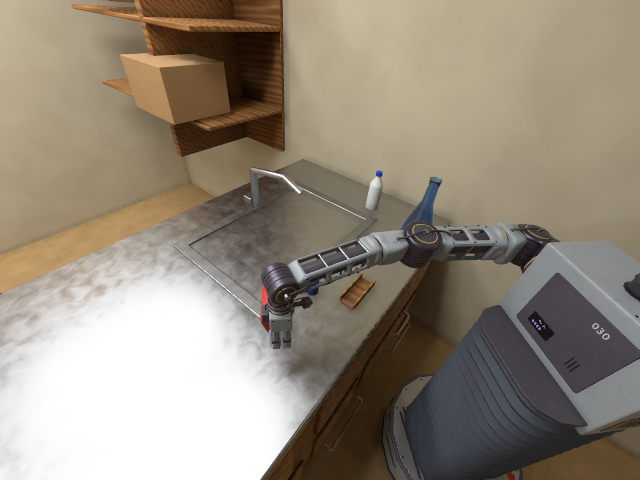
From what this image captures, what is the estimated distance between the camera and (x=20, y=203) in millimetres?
2202

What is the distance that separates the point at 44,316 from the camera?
0.905 meters

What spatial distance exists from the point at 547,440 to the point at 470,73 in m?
1.297

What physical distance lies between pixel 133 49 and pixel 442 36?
100.47 inches

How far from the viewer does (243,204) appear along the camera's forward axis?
148.0 cm

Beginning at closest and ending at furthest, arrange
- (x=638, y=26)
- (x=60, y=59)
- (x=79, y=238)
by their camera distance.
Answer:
1. (x=638, y=26)
2. (x=60, y=59)
3. (x=79, y=238)

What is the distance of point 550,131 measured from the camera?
1071mm

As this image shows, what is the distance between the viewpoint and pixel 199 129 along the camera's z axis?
1.861 meters

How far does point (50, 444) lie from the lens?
0.656 metres

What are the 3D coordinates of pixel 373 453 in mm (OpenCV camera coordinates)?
(280, 1119, 1417)

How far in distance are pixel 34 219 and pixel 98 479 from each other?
105.47 inches

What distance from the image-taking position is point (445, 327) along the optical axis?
1906mm

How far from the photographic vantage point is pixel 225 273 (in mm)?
1101

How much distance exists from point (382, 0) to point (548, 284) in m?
1.327

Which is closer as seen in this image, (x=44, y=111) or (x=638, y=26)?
(x=638, y=26)

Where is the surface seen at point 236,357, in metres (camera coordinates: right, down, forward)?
(-0.261, 0.368, 0.847)

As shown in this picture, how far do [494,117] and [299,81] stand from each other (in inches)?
43.91

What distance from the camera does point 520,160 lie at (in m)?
1.176

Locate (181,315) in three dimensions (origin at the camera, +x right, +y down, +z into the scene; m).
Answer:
(-0.483, 0.263, 0.944)

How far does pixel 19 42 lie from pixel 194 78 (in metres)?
1.540

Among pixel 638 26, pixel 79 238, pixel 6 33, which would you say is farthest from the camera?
pixel 79 238

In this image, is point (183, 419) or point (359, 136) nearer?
point (183, 419)

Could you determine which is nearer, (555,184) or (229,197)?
(555,184)
